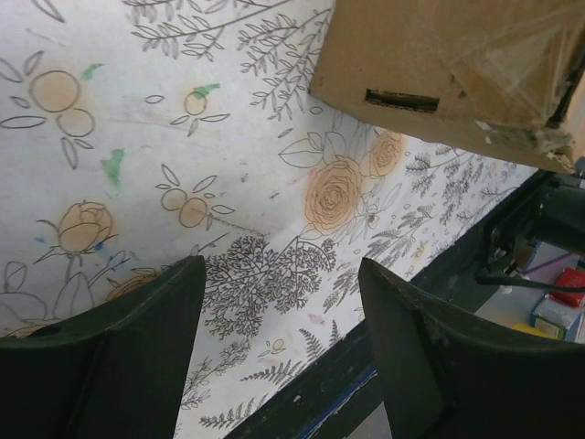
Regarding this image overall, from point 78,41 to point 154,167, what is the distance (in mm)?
44

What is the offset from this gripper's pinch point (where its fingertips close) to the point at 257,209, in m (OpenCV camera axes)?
(-0.011, -0.024, 0.013)

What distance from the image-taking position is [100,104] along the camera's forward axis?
111 millimetres

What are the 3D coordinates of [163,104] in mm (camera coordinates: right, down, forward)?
(-42, -40, 122)

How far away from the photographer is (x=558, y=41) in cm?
8.7

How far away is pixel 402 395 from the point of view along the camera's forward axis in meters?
0.097

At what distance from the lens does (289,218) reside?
0.176 meters

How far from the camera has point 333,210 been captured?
193 millimetres

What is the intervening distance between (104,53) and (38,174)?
0.137ft

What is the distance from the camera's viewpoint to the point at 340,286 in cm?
22.1

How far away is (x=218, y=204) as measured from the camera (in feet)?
0.491

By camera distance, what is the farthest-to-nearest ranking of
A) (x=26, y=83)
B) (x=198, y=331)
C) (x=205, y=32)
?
(x=198, y=331) → (x=205, y=32) → (x=26, y=83)

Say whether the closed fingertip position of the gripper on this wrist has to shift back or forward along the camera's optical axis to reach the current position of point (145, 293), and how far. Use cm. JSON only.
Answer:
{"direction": "back", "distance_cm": 4.9}

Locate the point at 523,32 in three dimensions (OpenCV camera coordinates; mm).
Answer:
(62, -50, 93)

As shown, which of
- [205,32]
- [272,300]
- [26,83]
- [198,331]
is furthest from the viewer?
[272,300]

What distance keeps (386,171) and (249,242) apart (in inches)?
3.68

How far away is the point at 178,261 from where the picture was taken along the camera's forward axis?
14.8 centimetres

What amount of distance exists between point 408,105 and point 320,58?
0.052 metres

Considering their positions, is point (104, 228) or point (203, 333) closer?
point (104, 228)

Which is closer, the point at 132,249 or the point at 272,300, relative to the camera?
the point at 132,249

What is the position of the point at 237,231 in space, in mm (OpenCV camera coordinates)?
(-21, 4, 160)

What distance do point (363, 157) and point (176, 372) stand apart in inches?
5.36

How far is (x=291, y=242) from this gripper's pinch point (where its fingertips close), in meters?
0.035

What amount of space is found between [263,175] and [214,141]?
0.094ft

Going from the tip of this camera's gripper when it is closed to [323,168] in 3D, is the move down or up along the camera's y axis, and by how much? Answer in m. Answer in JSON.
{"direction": "up", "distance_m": 0.045}

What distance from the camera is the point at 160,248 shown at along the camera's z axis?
0.141m
